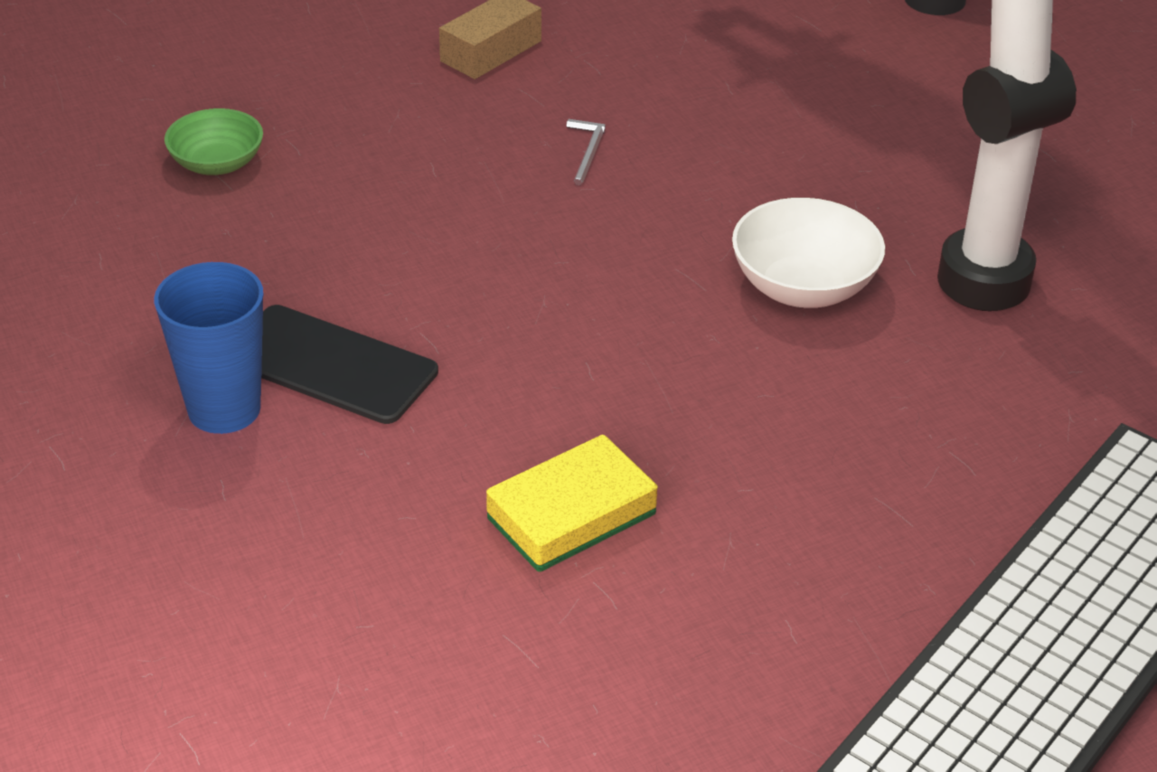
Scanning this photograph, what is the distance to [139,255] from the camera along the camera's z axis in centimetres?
163.7

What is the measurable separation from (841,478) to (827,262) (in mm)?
247

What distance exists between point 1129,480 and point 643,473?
34.7cm

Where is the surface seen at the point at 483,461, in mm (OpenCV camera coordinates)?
(-69, 55, 1462)

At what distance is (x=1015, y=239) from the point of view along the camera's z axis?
1.574 metres

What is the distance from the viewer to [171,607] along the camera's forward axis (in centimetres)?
135.2

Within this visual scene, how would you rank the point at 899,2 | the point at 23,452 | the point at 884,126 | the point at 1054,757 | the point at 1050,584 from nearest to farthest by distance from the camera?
the point at 1054,757, the point at 1050,584, the point at 23,452, the point at 884,126, the point at 899,2

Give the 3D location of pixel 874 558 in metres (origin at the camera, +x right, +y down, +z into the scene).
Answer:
(0.205, 0.119, 1.396)

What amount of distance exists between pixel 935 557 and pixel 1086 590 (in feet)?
0.343

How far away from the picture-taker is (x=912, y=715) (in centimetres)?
127.0

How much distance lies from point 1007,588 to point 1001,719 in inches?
4.46

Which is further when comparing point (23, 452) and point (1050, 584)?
point (23, 452)

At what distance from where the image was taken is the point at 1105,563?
1.375m

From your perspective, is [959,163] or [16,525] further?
[959,163]

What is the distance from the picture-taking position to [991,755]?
4.093 feet

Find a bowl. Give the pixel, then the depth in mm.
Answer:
(214, 140), 1752 mm

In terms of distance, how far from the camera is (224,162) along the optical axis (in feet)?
5.549

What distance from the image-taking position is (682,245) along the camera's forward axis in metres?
1.658
